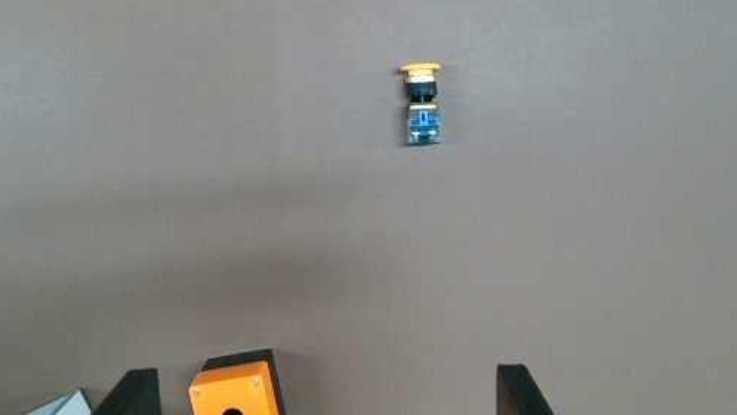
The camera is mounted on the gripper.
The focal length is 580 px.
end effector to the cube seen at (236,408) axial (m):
0.361
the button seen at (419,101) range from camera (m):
0.544
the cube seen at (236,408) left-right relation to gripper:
left
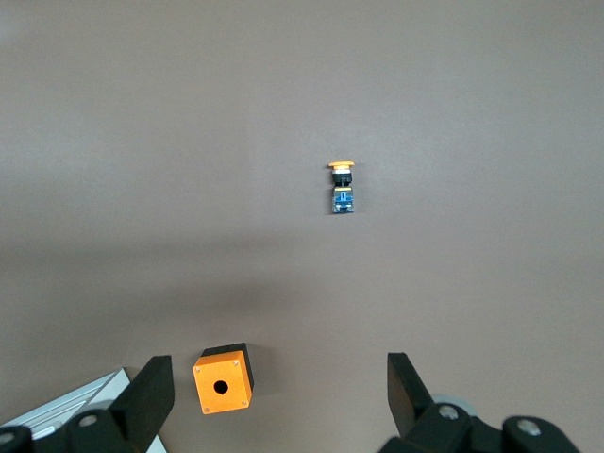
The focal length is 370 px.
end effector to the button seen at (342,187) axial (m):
0.388
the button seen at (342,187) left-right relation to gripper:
right
